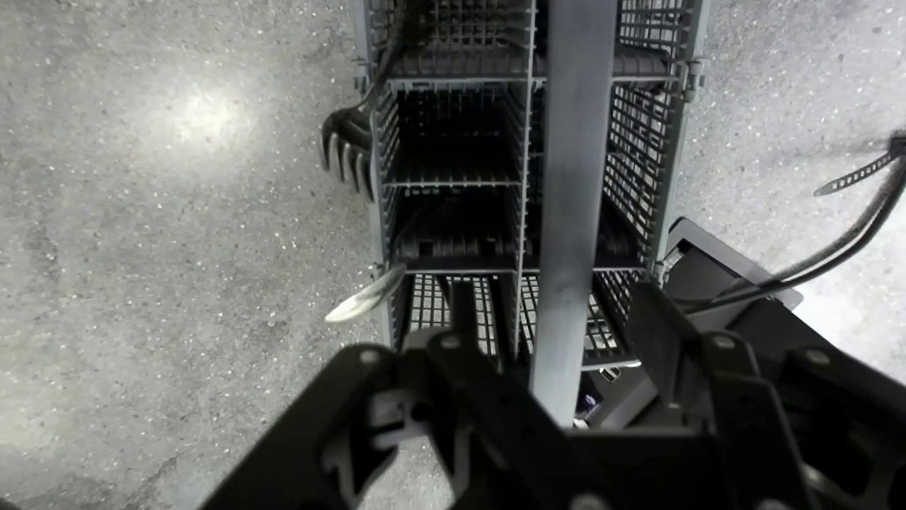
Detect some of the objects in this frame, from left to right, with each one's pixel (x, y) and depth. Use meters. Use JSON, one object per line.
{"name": "gray metal bar", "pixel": [497, 264], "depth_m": 0.279}
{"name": "gray metal bar", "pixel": [696, 32], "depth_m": 0.212}

